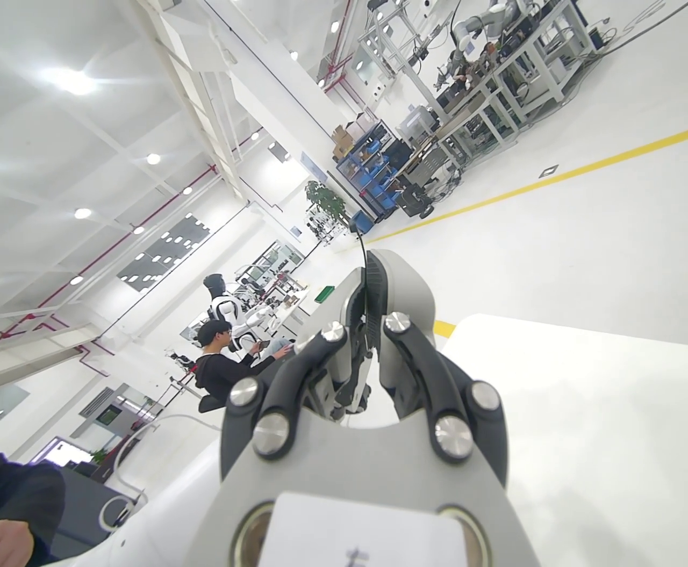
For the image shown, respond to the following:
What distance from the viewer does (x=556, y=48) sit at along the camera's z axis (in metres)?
2.889

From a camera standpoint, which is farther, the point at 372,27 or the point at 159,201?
the point at 159,201

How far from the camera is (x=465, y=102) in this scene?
3.392 m

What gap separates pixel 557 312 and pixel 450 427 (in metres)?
1.424

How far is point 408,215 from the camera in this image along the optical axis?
4309 millimetres

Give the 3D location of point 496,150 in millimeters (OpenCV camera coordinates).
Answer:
(1807, -1566, 3258)

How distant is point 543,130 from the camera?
2.703 metres

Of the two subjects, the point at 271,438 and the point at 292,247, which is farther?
the point at 292,247

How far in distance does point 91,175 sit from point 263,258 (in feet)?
11.932

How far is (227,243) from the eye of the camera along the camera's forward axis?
6.840 meters

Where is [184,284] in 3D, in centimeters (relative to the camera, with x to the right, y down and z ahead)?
(-480.8, 50.8, 637.0)

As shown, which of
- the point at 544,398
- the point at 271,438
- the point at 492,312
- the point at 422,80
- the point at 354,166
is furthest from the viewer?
the point at 354,166

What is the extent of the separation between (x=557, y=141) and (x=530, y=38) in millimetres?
1306

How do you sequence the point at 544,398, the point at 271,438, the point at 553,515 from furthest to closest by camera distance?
the point at 544,398, the point at 553,515, the point at 271,438

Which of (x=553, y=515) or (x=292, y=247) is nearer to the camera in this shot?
(x=553, y=515)

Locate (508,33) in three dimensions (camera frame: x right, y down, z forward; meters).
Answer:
(1.683, -2.721, 2.803)

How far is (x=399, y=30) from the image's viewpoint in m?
3.790

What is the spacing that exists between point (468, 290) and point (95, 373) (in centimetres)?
832.6

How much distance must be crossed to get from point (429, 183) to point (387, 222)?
111.7cm

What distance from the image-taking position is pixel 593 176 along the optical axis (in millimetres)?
1613

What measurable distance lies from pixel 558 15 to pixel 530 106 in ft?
3.155

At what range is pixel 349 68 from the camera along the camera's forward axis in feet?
21.448

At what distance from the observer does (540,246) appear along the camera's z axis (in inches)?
59.90
